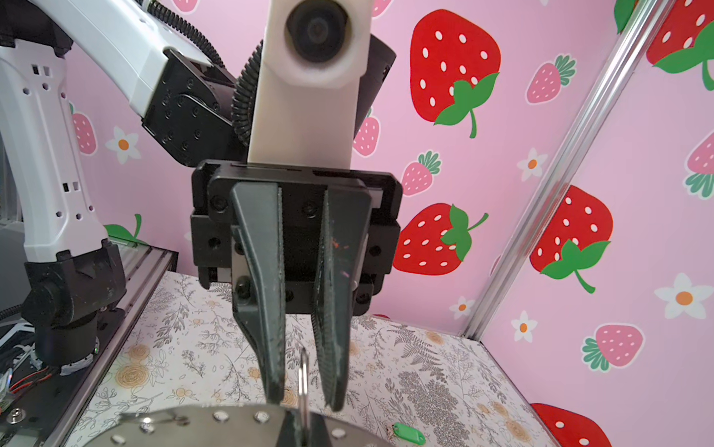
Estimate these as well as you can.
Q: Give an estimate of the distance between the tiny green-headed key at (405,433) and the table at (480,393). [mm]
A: about 228 millimetres
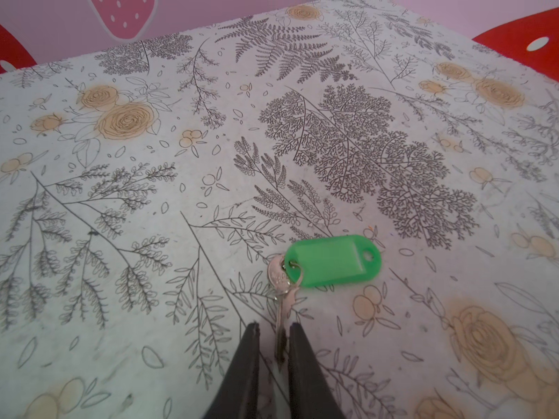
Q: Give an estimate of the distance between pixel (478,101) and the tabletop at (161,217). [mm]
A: about 256 millimetres
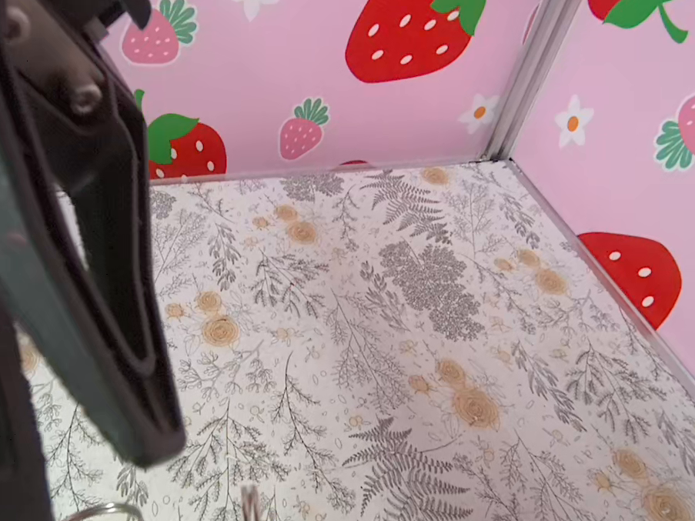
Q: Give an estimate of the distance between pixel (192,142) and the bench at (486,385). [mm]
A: about 485 millimetres
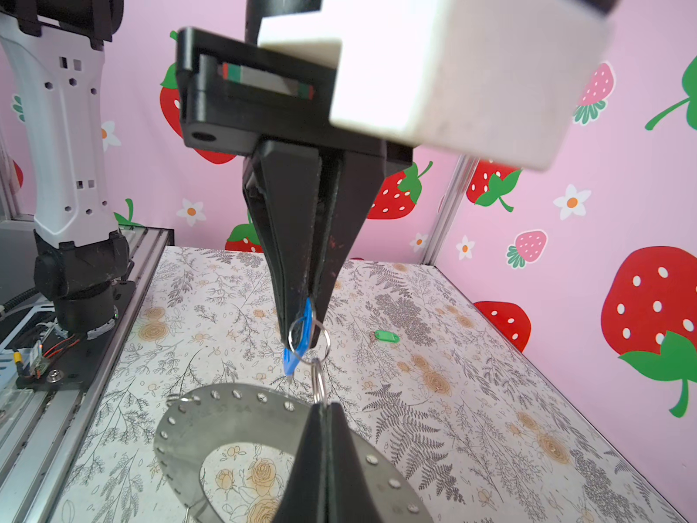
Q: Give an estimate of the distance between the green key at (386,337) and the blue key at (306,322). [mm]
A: about 462 millimetres
